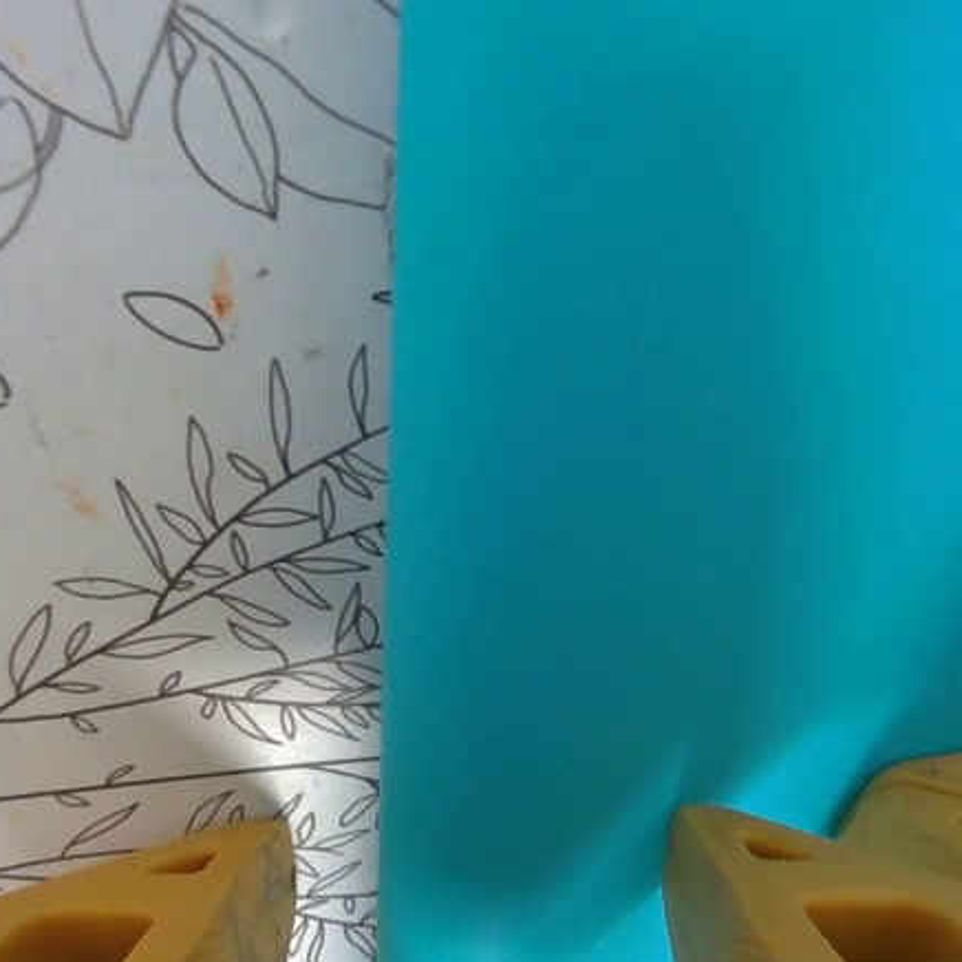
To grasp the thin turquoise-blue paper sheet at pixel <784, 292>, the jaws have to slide right.
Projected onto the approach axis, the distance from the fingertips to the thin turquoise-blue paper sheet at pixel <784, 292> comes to 0.7 centimeters.
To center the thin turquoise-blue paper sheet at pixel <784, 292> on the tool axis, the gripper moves 2.6 centimeters to the right and 5.8 centimeters up.
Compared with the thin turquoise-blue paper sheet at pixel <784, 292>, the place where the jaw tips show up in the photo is lower.
